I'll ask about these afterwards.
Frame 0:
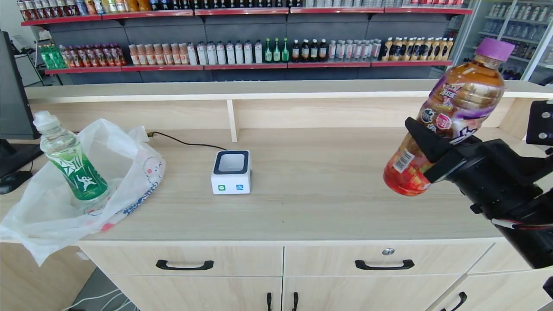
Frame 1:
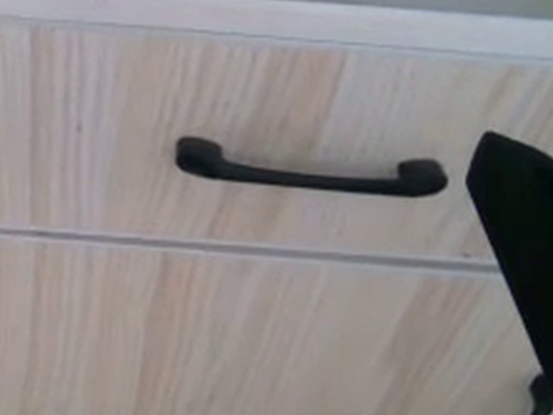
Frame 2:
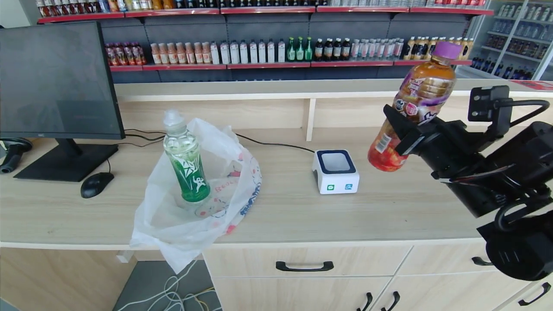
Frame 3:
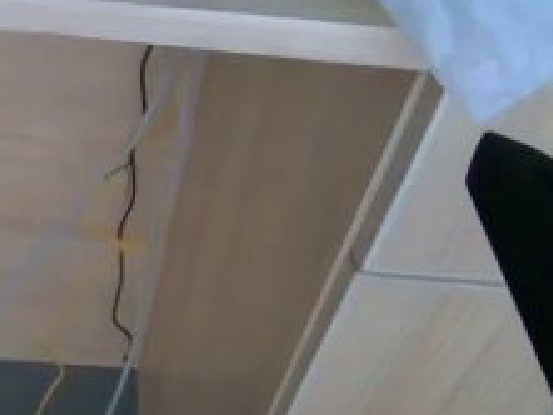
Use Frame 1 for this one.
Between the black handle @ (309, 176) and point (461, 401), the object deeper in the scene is point (461, 401).
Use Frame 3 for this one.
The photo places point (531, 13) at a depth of 11.9 inches.
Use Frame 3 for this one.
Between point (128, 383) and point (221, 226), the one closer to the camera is point (221, 226).
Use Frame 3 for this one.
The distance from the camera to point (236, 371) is 25.8 inches.
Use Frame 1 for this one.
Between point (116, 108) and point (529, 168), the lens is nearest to point (529, 168).
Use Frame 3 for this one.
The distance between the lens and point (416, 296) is 18.8 inches.
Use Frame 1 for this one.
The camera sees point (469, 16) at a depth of 14.3 inches.
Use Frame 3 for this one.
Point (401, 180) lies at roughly 16.4 inches from the camera.
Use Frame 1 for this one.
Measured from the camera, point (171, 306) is 18.4 inches away.
